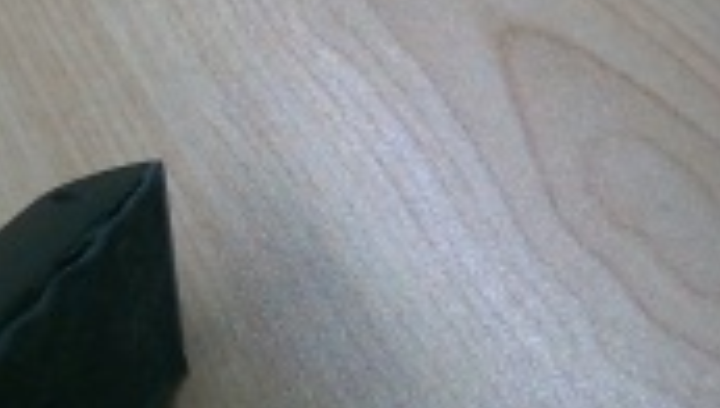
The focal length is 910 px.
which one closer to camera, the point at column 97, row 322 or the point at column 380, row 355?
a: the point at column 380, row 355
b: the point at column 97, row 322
b
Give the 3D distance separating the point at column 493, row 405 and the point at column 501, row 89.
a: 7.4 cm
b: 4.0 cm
b
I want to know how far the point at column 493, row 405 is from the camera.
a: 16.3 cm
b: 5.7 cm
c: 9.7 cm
c
